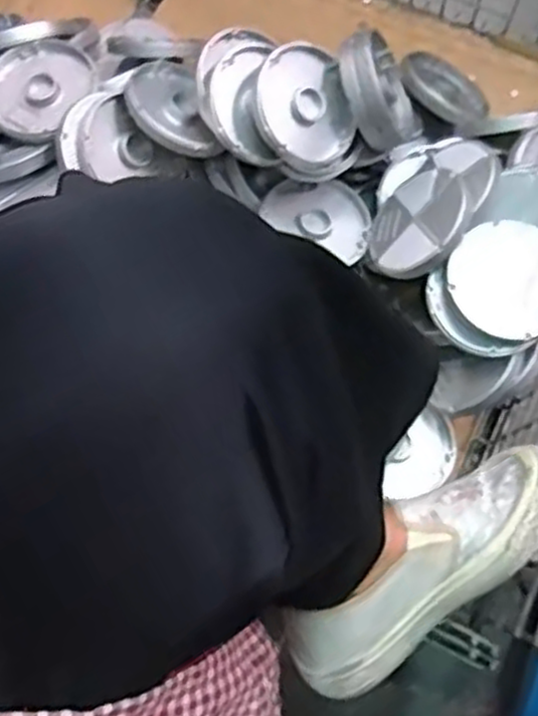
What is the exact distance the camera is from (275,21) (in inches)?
44.98

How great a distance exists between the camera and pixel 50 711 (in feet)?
0.84

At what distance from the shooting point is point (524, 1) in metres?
1.01

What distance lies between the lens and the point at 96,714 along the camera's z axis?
26.9 centimetres

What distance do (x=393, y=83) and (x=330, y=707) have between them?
2.458ft

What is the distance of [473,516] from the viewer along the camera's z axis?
0.54m

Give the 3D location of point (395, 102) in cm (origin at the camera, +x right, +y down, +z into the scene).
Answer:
(15.9, -32.2, 91.6)

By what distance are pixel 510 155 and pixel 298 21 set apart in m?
0.44

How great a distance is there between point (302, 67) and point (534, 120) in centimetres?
30.6

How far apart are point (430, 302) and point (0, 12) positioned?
81.4 centimetres

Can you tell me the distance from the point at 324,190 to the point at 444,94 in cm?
23.4

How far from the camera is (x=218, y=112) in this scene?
0.85m

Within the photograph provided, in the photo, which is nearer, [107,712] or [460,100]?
[107,712]

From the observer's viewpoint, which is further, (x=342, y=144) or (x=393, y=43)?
(x=393, y=43)

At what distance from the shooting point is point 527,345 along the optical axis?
83.8 centimetres

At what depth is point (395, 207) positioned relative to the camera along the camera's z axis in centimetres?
91.8

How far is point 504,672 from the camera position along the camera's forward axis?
1.00m

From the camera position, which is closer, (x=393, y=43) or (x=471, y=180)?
(x=471, y=180)

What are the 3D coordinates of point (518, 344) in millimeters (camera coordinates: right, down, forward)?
(278, -16, 833)

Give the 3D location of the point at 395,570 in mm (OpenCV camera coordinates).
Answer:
(86, 143, 520)

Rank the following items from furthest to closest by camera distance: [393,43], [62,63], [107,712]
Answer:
[393,43] > [62,63] > [107,712]

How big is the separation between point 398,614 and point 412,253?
0.45 m

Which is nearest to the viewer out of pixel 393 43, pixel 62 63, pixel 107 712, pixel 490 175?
pixel 107 712
